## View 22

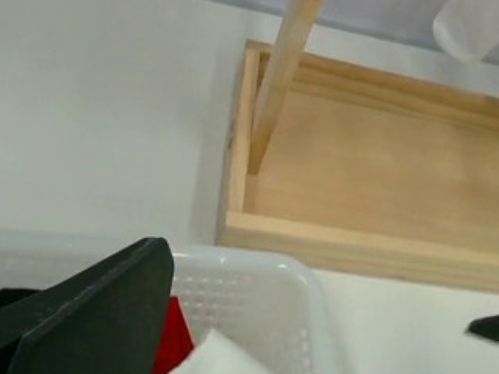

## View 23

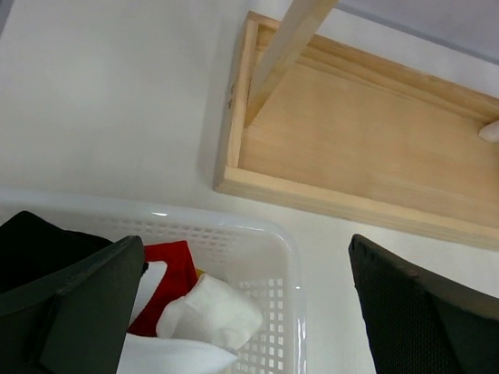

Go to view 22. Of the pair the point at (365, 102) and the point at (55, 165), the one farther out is the point at (365, 102).
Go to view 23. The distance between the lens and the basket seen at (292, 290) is 31.4 centimeters.
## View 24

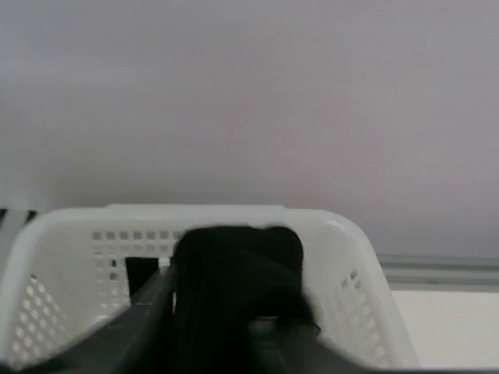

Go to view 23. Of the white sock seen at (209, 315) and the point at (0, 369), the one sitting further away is the white sock seen at (209, 315).
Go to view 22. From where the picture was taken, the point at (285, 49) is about 48.1 centimeters away.
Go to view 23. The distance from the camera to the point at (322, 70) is 53.3 centimeters.
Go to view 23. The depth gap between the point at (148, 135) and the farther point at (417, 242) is 7.6 centimeters.
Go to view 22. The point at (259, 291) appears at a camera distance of 45.8 centimeters.
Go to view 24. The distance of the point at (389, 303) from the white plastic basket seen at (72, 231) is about 23.8 centimeters.
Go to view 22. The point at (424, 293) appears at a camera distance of 57.7 centimeters.
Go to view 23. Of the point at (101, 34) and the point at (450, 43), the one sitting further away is the point at (450, 43).
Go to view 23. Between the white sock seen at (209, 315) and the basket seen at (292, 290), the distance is 7.7 centimeters.
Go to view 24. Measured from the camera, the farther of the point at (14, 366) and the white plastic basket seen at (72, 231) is the white plastic basket seen at (72, 231).
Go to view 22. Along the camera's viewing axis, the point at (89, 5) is 71.4 centimeters out.
